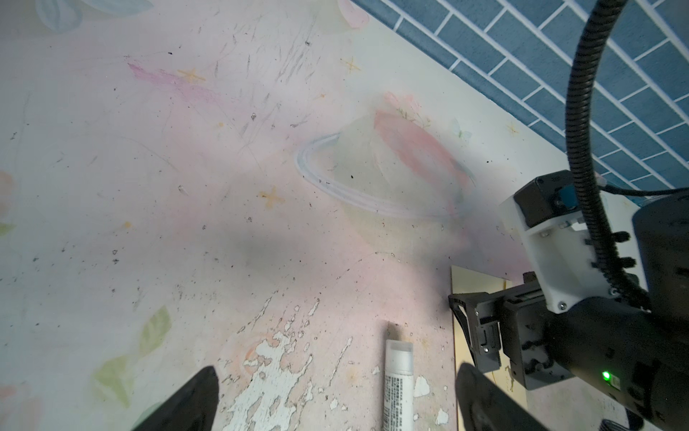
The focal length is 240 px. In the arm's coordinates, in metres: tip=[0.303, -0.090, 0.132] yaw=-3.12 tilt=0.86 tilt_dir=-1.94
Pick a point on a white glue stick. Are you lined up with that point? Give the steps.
White glue stick: pixel (398, 403)
Spot straight below the gripper: (272, 345)
Error right in the picture ≈ 0.107 m
Error up in the picture ≈ -0.046 m
Picture right, in the arm's axes = (cos(yaw), sin(yaw)) = (cos(-3.12), sin(-3.12)) = (-1.000, -0.022)
Picture up, in the arm's axes = (-sin(yaw), cos(yaw)) = (0.022, -1.000)
Move = error right · picture right + error up · picture up = 0.107 · (-1.000, -0.022) + (-0.046) · (0.022, -1.000) = (-0.108, 0.044) m
Target = tip + move = (0.303, -0.090) + (-0.108, 0.044) = (0.195, -0.046) m
Length of the move = √((-0.108)² + 0.044²) = 0.117 m
Lined up (within 0.02 m)? 0.117 ≥ 0.02, so no
